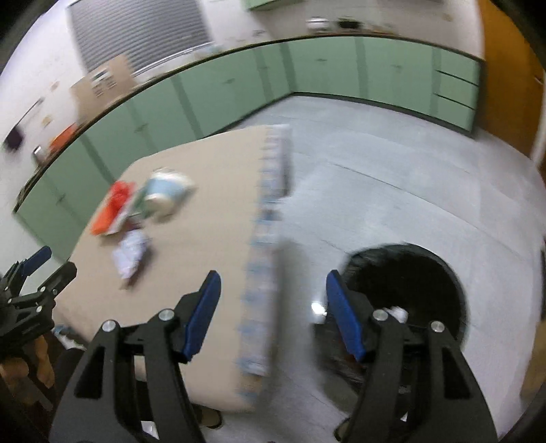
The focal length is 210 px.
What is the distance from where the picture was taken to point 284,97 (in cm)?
224.2

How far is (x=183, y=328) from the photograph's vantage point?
70 mm

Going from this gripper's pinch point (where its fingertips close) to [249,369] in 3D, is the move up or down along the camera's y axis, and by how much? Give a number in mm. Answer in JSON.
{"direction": "down", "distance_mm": 107}

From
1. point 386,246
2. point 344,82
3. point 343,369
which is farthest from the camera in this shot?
point 344,82

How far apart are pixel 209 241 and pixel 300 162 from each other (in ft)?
3.513

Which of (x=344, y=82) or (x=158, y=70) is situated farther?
(x=344, y=82)

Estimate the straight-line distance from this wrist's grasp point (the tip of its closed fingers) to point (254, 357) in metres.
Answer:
0.108

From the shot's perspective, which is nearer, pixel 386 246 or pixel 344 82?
pixel 386 246

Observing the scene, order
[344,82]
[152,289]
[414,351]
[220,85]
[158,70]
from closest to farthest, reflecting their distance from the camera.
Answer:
[414,351] < [152,289] < [158,70] < [220,85] < [344,82]

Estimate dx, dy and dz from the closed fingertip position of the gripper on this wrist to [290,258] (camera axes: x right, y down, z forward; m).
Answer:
(0.060, 0.101, 0.707)

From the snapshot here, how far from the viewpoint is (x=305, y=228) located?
3.012 ft

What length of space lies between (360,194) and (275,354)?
805 mm

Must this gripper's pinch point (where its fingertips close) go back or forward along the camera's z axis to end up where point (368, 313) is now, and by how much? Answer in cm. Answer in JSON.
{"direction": "back", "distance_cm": 5.1}

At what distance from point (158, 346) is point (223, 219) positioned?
0.256m

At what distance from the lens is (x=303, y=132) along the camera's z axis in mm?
1513

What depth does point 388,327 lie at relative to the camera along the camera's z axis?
0.066 metres

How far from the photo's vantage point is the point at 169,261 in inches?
10.87

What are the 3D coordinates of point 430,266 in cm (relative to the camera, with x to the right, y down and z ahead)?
(37.4, 10.3, 39.6)

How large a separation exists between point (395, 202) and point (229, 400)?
1009 mm

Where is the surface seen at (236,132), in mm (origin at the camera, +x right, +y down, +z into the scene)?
(-101, -241, 509)

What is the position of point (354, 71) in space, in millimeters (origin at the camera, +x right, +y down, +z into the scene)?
(771, -1491, 1546)

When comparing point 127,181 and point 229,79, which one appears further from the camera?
point 229,79

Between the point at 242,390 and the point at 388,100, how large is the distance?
2.225m

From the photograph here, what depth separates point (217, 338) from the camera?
7.63 inches

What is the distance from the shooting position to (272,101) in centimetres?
208.9

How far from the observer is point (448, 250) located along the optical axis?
0.662m

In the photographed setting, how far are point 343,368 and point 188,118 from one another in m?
1.928
